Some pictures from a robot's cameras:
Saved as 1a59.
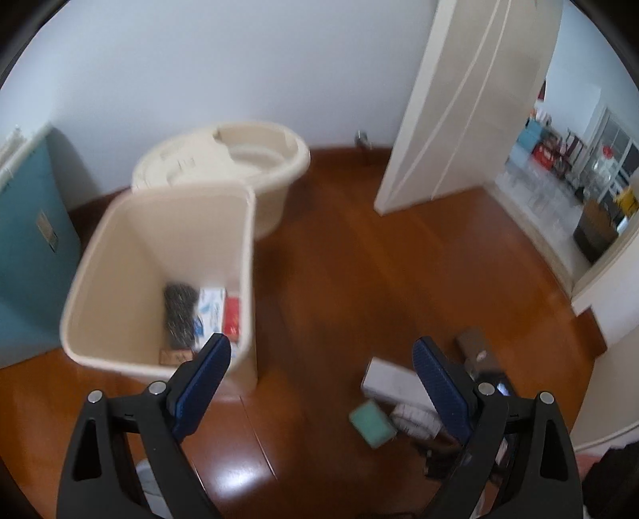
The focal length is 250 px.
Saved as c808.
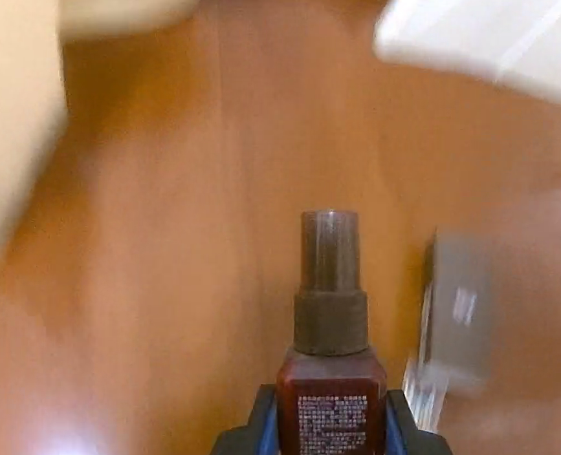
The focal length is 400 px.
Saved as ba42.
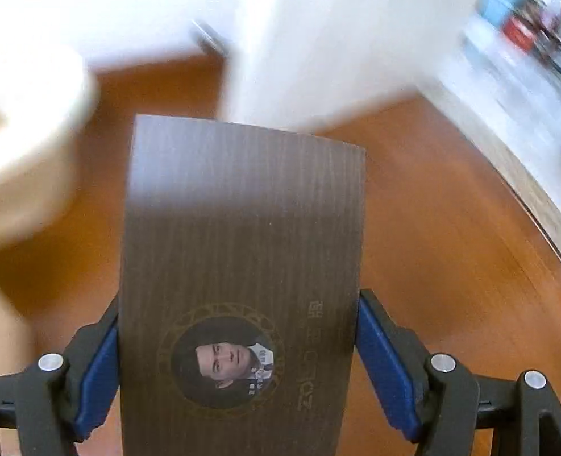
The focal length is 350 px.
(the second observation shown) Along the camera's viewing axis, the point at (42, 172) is thirty-three centimetres out.
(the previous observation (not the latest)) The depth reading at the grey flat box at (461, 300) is thirty-five centimetres.
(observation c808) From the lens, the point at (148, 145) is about thirty-seven centimetres away.
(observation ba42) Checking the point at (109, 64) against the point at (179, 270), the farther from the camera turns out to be the point at (109, 64).
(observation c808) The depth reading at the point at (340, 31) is fifty-six centimetres.
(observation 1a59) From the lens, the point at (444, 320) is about fifty centimetres away.
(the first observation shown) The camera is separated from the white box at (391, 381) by thirty-six centimetres.
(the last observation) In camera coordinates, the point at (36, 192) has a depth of forty-one centimetres.
